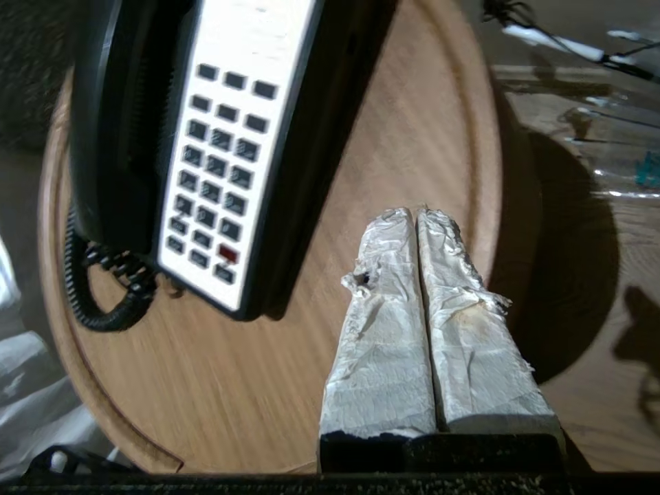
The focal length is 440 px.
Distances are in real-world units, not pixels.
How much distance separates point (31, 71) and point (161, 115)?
36.9 cm

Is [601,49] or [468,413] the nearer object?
[468,413]

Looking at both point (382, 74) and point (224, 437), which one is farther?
point (224, 437)

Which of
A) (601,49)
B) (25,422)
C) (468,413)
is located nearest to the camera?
(468,413)

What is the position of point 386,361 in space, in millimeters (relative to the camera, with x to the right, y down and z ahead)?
(10, 20, 78)

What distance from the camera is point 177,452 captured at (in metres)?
0.329

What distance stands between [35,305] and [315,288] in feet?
1.636

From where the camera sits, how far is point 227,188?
250 millimetres

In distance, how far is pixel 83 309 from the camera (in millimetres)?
373

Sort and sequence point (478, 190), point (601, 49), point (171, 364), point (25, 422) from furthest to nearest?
point (25, 422)
point (601, 49)
point (171, 364)
point (478, 190)

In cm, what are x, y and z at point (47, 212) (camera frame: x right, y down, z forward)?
(-24.5, -3.1, 40.9)

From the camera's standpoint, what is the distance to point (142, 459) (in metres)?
0.343

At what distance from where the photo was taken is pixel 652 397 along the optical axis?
0.651 meters

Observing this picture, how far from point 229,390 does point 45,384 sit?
47.9 centimetres

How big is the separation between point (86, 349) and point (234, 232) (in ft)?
0.744

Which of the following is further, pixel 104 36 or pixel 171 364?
pixel 171 364

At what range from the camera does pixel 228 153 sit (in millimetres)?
246

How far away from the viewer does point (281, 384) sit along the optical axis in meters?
0.277

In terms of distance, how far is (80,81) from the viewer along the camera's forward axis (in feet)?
0.830

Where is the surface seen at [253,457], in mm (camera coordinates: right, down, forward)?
(-48, 135, 287)

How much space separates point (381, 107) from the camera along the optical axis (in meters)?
0.237

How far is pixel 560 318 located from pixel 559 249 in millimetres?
122

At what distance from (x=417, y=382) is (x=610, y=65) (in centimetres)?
60.5
